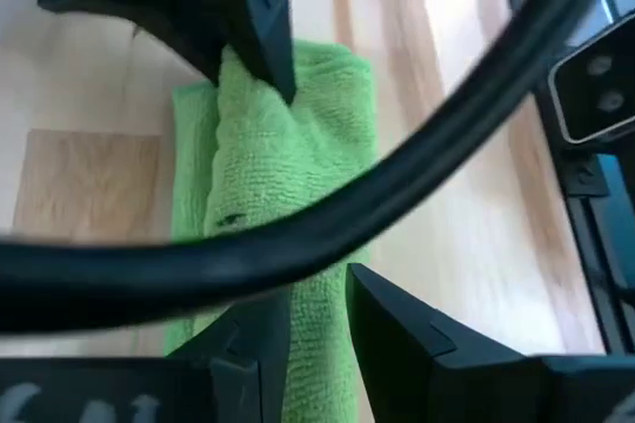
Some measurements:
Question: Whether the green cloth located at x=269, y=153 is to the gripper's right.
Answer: No.

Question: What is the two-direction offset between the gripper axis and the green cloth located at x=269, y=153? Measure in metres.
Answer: 0.013 m to the left, 0.033 m up.

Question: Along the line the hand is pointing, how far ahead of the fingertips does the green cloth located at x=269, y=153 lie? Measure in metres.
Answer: Approx. 0.022 m.

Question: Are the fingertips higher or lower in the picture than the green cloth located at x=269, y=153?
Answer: Lower.

